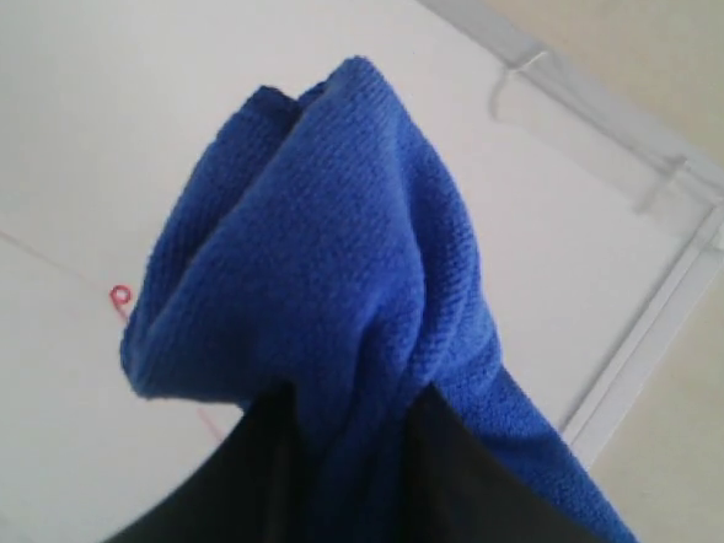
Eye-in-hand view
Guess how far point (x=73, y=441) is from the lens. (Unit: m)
0.223 meters
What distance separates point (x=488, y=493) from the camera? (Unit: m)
0.071 meters
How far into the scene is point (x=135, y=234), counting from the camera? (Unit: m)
0.229 meters
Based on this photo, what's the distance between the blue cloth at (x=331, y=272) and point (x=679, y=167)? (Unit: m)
0.196 meters
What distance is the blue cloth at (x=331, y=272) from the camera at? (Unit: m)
0.090 meters
